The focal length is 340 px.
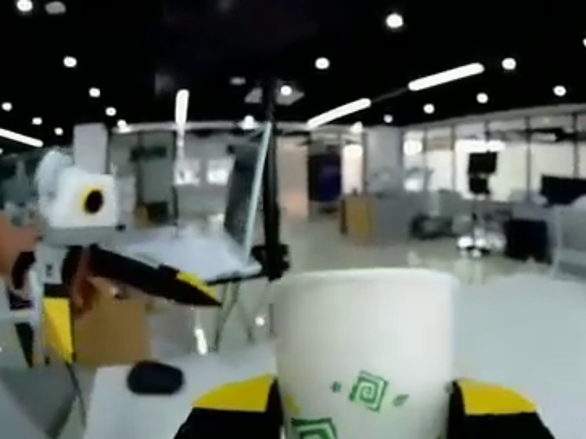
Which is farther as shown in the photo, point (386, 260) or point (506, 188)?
point (506, 188)

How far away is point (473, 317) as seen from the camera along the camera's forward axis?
64.8 cm

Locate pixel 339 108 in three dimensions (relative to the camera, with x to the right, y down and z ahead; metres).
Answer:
(0.776, -1.961, 5.810)

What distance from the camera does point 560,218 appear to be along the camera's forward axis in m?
1.802

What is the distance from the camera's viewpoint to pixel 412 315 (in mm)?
85

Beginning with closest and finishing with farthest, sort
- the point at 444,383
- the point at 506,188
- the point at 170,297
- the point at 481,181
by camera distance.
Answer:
the point at 444,383 → the point at 170,297 → the point at 481,181 → the point at 506,188

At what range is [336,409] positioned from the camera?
83 mm

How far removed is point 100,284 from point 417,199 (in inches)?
222.16

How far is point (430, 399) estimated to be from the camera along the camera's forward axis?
0.083 metres

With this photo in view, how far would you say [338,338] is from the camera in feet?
0.279

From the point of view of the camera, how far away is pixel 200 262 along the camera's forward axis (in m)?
0.652

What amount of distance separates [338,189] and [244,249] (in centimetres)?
558.8

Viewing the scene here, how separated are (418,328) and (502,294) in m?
0.859

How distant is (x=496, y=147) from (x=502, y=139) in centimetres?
18.7

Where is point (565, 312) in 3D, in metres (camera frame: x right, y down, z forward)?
(0.616, 0.216, 0.582)

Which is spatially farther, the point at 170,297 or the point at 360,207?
the point at 360,207

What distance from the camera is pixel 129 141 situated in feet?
19.360

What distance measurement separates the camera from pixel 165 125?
6225 millimetres

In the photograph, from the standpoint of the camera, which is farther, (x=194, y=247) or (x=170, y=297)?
(x=194, y=247)

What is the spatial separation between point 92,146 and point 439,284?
7.306 meters

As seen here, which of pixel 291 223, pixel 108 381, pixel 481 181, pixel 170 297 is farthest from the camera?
pixel 291 223

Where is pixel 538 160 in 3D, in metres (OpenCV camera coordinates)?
(3.944, -1.028, 4.498)

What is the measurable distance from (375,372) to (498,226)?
5.576 meters
